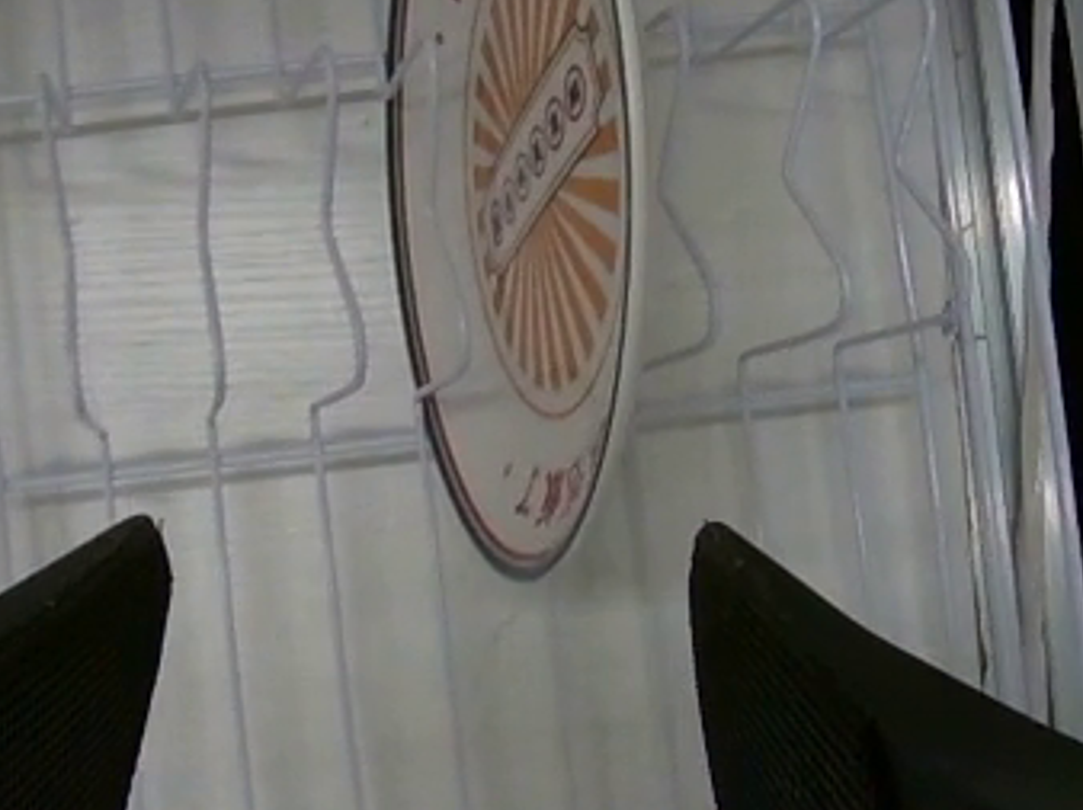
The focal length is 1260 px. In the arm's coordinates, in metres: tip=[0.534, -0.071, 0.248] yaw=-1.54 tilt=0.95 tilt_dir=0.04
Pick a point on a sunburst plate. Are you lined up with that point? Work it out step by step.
Sunburst plate: at (530, 168)
Going straight down, the gripper lands at: (468, 518)
Offset right in the picture ~ 0.014 m
Offset up in the picture ~ 0.081 m
Picture right, in the arm's axes = (cos(yaw), sin(yaw)) = (cos(-1.54), sin(-1.54)) = (0.031, -1.000)
Picture up, in the arm's axes = (-sin(yaw), cos(yaw)) = (1.000, 0.031)
Move = offset right * picture right + offset up * picture up = 0.014 * (0.031, -1.000) + 0.081 * (1.000, 0.031) = (0.081, -0.011) m
Goal = tip + move = (0.534, -0.071) + (0.081, -0.011) = (0.615, -0.082) m
Distance to move = sqrt(0.081**2 + (-0.011)**2) = 0.082 m
Lined up (within 0.02 m)? 0.082 >= 0.02, so no
